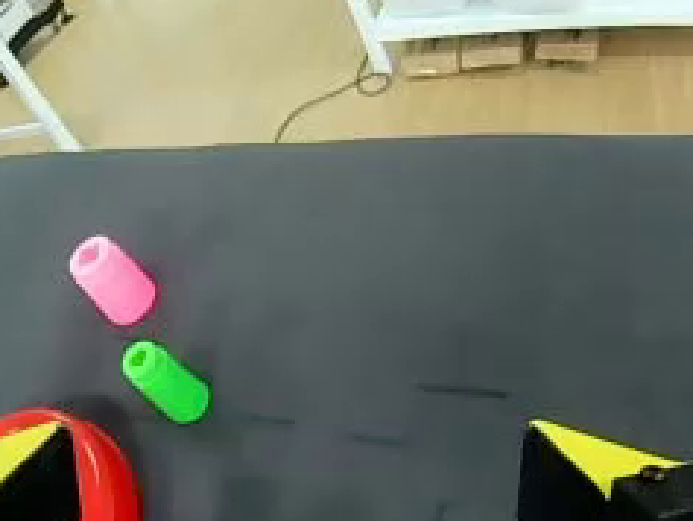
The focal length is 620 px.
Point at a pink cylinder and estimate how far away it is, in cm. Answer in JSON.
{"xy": [103, 267], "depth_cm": 38.2}
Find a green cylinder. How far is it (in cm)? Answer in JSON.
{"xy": [173, 390], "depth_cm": 31.8}
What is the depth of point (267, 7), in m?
2.375
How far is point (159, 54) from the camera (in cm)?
247.8
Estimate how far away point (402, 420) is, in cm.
29.3
